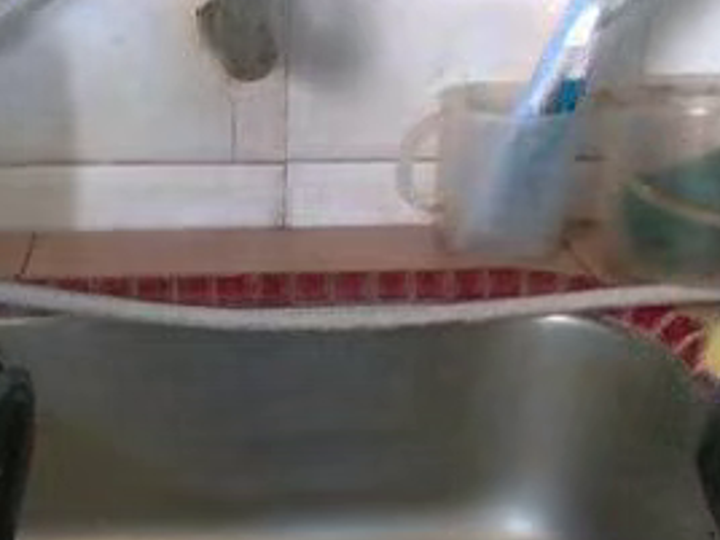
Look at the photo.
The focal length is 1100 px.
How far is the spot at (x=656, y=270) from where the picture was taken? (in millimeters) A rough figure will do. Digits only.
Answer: 511
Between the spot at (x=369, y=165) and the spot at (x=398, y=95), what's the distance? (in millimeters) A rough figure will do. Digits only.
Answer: 40
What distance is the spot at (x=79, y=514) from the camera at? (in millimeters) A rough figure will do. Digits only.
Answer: 527
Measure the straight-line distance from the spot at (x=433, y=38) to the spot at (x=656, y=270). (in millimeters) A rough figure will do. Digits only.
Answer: 163
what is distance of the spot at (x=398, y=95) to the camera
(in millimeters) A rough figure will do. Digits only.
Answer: 569
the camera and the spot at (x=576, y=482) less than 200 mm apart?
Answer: no
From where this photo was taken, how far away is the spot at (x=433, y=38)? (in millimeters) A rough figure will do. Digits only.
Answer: 561
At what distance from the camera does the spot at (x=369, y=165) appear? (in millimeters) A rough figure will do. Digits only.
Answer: 580
